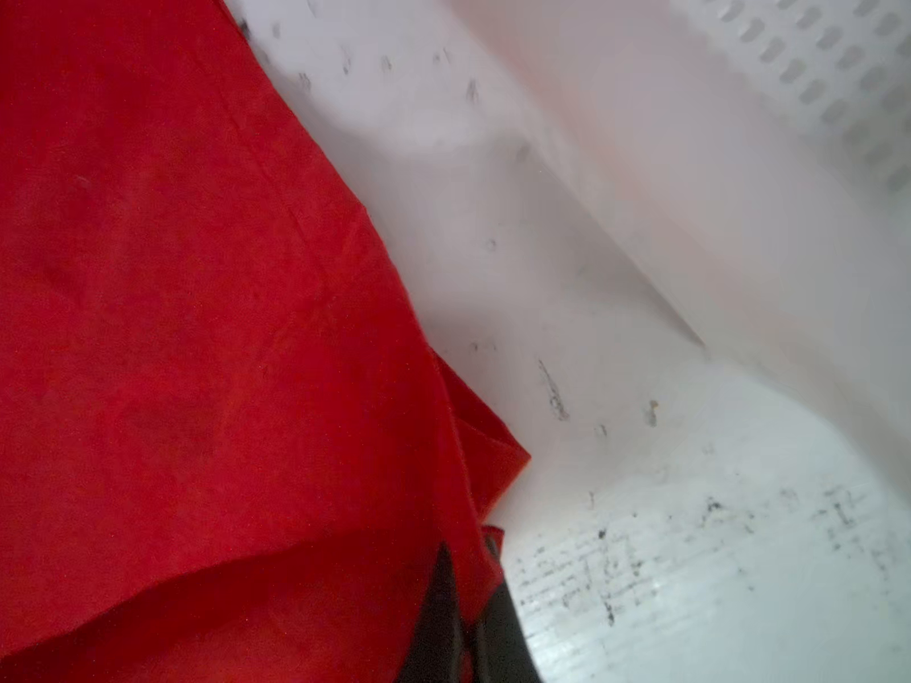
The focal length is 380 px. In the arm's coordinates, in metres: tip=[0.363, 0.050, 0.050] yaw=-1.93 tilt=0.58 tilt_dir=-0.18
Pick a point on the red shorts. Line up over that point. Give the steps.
Red shorts: at (160, 297)
Going straight down, the gripper lands at: (476, 502)
Offset right in the picture ≈ -0.106 m
Offset up in the picture ≈ 0.067 m
Picture right, in the arm's axes = (cos(yaw), sin(yaw)) = (cos(-1.93), sin(-1.93)) = (-0.352, -0.936)
Picture up, in the arm's axes = (-sin(yaw), cos(yaw)) = (0.936, -0.352)
Move = offset right · picture right + offset up · picture up = -0.106 · (-0.352, -0.936) + 0.067 · (0.936, -0.352) = (0.100, 0.076) m
Goal = tip + move = (0.363, 0.050) + (0.100, 0.076) = (0.463, 0.126) m
Length of the move = √(0.100² + 0.076²) = 0.126 m
Lined up before the move (within 0.02 m)? 0.126 ≥ 0.02, so no
